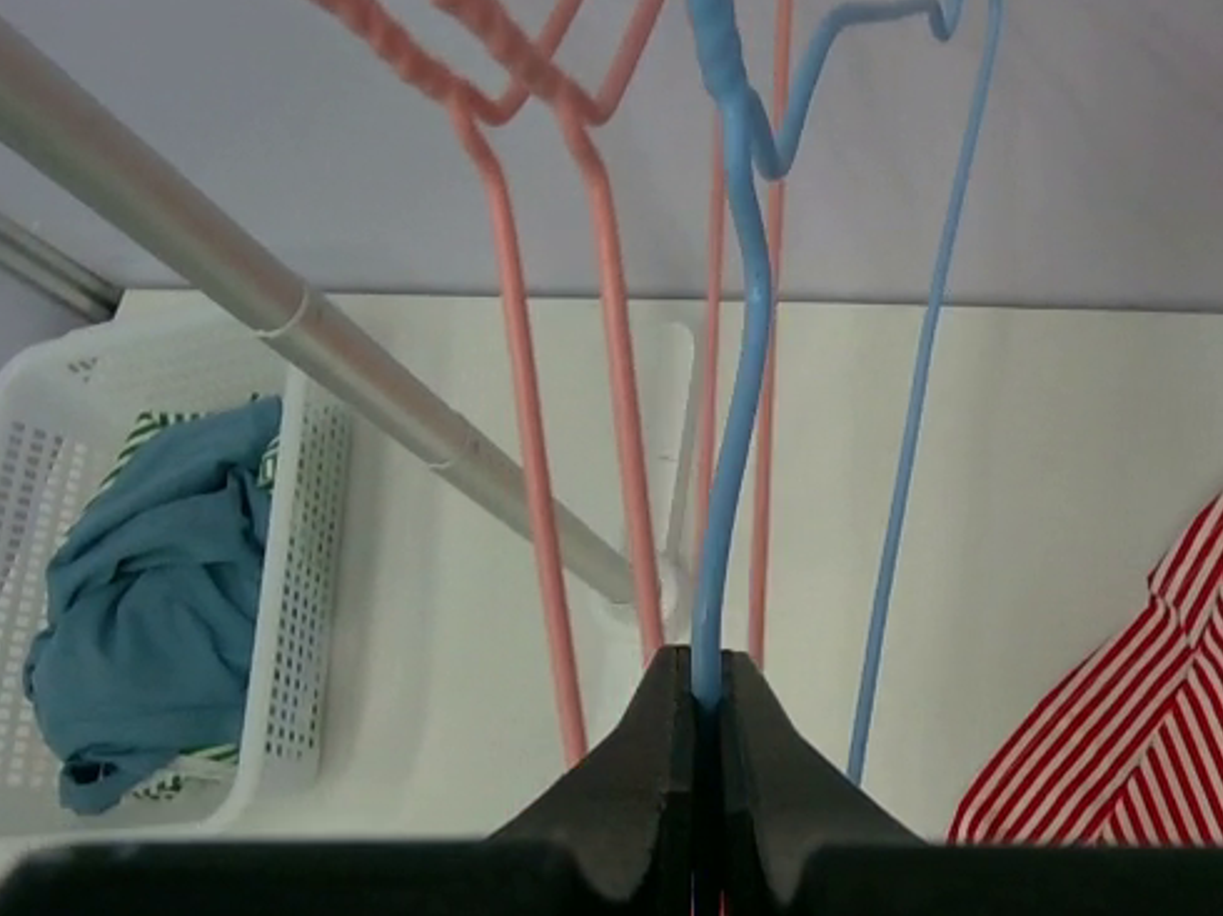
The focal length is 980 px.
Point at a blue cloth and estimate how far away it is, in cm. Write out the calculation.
Position in the image: (141, 655)
Edge pixels: (119, 800), (171, 427)
Span in pixels = sqrt((171 - 119)^2 + (800 - 427)^2) = 377 px
Real span ≈ 23.9 cm
Depth = focal length * real span / span in pixels = 980 * 23.9 / 377 = 62.1 cm
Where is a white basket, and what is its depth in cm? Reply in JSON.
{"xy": [68, 398], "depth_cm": 69.5}
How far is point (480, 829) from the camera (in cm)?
58.1
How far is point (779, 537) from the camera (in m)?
0.588
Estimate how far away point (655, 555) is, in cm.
56.8
